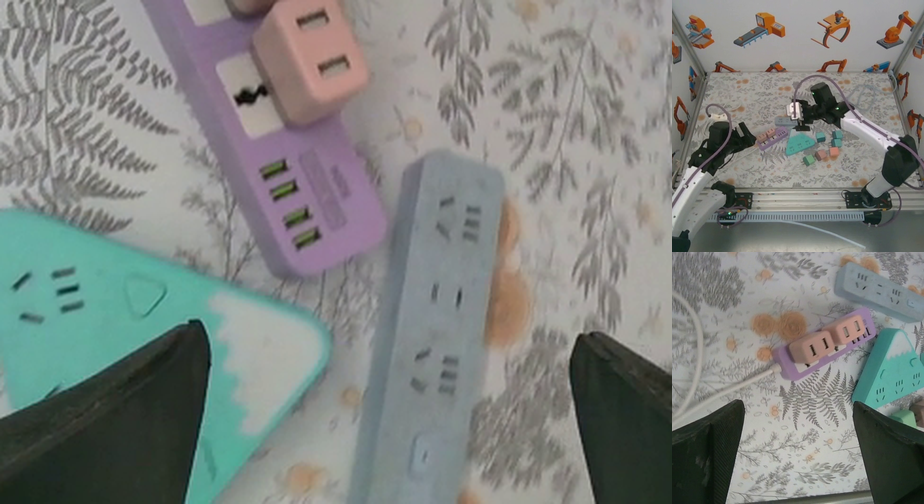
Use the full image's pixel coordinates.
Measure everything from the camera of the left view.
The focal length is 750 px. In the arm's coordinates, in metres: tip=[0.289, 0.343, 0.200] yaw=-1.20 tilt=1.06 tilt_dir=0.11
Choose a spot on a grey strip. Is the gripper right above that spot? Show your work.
Grey strip: at (428, 349)
Spot straight below the gripper: (230, 349)
Error right in the picture ≈ 0.090 m
Error up in the picture ≈ 0.000 m
Picture right, in the arm's axes = (cos(yaw), sin(yaw)) = (cos(-1.20), sin(-1.20)) = (0.362, -0.932)
Picture up, in the arm's axes = (-sin(yaw), cos(yaw)) = (0.932, 0.362)
Move = error right × picture right + error up × picture up = 0.090 × (0.362, -0.932) + 0.000 × (0.932, 0.362) = (0.033, -0.084) m
New position = tip + move = (0.289, 0.343) + (0.033, -0.084) = (0.322, 0.259) m
Distance to move = √(0.033² + (-0.084)²) = 0.090 m
Lined up (within 0.02 m)? 0.090 ≥ 0.02, so no
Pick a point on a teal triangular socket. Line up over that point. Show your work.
Teal triangular socket: at (110, 311)
Spot straight below the gripper: (230, 349)
Error right in the picture ≈ -0.043 m
Error up in the picture ≈ 0.014 m
Picture right, in the arm's axes = (cos(yaw), sin(yaw)) = (cos(-1.20), sin(-1.20)) = (0.362, -0.932)
Picture up, in the arm's axes = (-sin(yaw), cos(yaw)) = (0.932, 0.362)
Move = error right × picture right + error up × picture up = -0.043 × (0.362, -0.932) + 0.014 × (0.932, 0.362) = (-0.003, 0.045) m
New position = tip + move = (0.289, 0.343) + (-0.003, 0.045) = (0.286, 0.388) m
Distance to move = √((-0.003)² + 0.045²) = 0.045 m
Lined up to begin with (within 0.02 m)? 0.045 ≥ 0.02, so no
